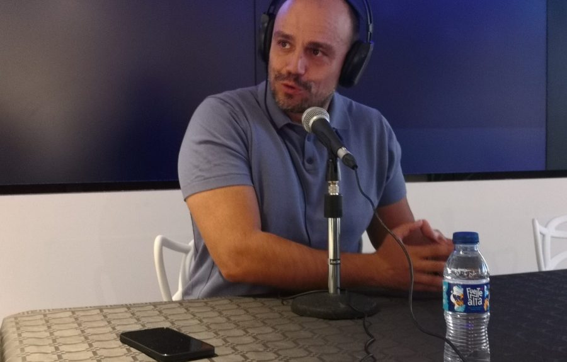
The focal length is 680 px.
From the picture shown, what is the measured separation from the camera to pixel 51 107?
2385 mm

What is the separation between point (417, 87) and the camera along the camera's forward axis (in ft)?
9.82

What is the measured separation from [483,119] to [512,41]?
0.40 m

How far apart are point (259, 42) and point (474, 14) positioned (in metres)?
1.74

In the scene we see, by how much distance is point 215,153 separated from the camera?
1487 millimetres

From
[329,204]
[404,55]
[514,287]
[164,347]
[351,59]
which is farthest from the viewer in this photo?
[404,55]

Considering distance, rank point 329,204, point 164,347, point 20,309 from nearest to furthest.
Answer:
1. point 164,347
2. point 329,204
3. point 20,309

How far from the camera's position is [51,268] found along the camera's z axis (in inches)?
92.7

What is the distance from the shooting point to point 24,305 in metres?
2.33

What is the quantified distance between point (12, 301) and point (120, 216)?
46 cm

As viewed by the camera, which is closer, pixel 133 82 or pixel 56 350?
pixel 56 350

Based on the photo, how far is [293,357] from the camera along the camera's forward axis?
94 cm

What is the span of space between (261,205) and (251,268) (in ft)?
0.75

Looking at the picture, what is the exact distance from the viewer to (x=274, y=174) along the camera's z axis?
5.08 ft

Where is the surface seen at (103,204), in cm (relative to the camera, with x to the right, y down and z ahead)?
(-64, 9, 241)

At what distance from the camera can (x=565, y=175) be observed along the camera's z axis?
10.7 feet

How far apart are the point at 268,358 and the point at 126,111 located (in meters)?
1.74

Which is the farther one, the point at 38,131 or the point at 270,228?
the point at 38,131

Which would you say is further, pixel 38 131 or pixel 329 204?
pixel 38 131

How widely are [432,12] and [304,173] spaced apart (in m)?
1.72

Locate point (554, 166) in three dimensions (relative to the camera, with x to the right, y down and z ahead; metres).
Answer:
(1.32, -0.07, 3.31)

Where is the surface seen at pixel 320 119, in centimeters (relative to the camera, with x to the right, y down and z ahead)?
(6, -11, 117)

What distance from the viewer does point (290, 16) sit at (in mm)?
1631
